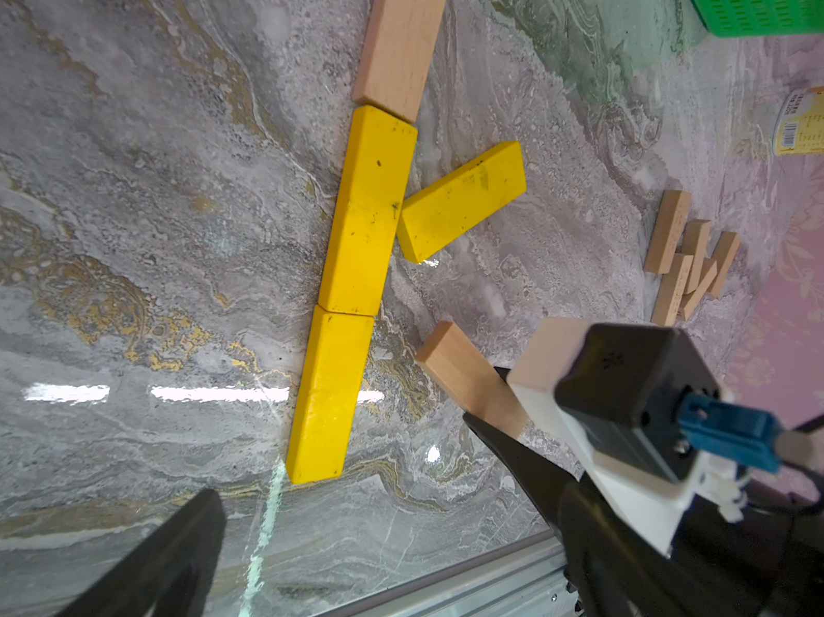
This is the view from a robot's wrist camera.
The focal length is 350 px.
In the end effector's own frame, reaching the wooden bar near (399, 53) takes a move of 0.00 m to the right, 0.11 m up and 0.12 m forward.
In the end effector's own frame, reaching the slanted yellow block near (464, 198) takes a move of 0.04 m to the right, 0.05 m up and 0.14 m forward.
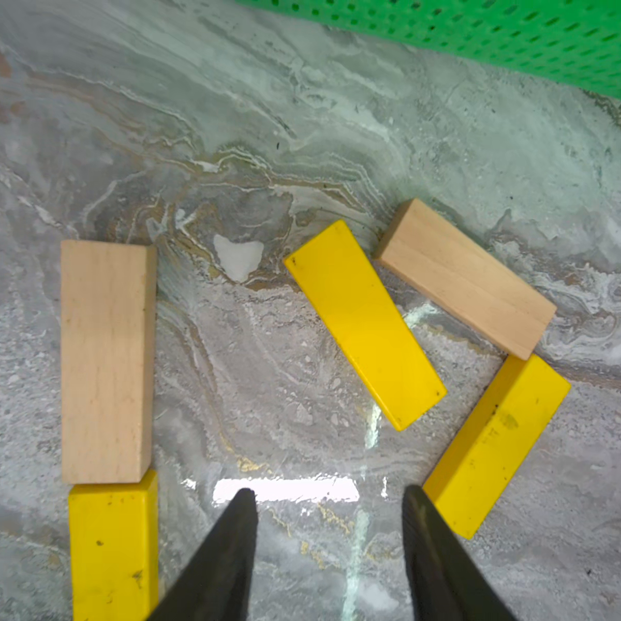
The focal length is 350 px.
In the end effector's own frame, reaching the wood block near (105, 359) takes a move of 0.09 m to the left, 0.01 m up and 0.05 m forward.
